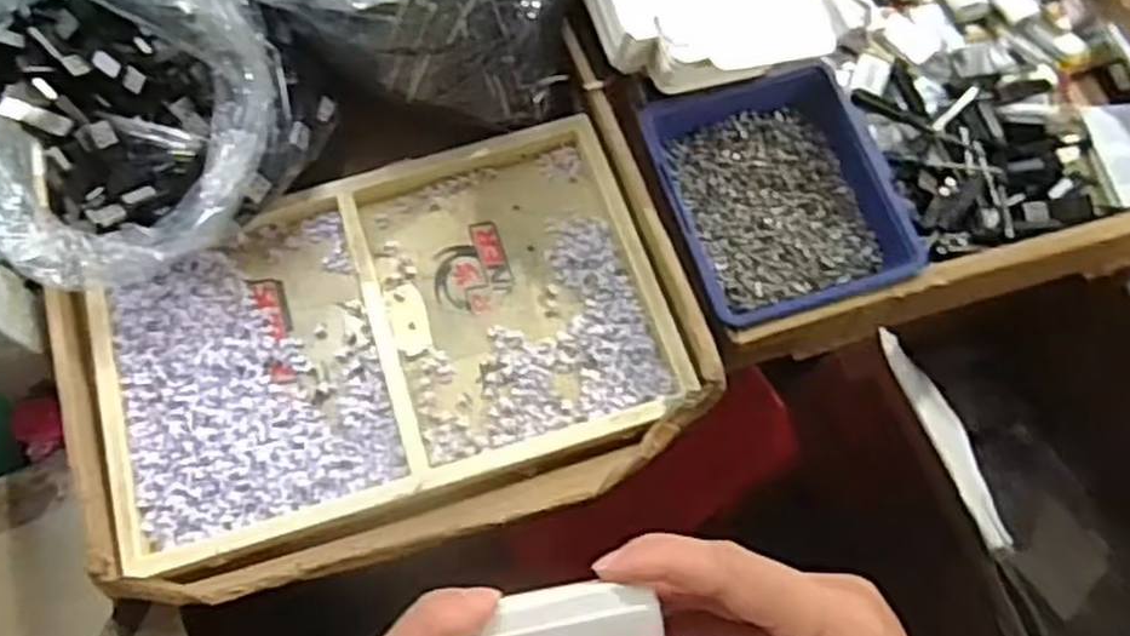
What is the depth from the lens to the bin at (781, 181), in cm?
53.4
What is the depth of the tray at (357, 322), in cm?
53.8
